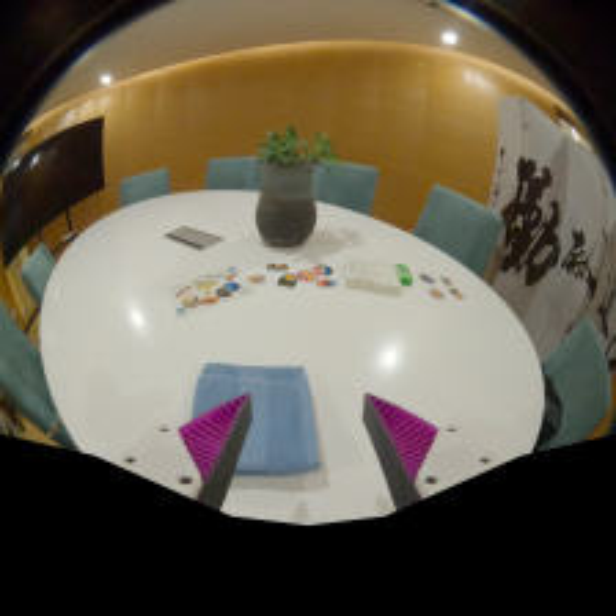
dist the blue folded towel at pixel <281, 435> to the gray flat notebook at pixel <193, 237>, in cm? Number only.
80.8

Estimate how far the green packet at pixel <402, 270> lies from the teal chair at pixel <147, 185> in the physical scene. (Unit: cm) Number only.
208.9

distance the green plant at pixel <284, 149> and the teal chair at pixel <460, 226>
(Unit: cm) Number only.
101.6

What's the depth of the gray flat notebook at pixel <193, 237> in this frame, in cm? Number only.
82.8

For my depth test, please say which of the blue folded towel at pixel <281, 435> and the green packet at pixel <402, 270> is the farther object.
green packet

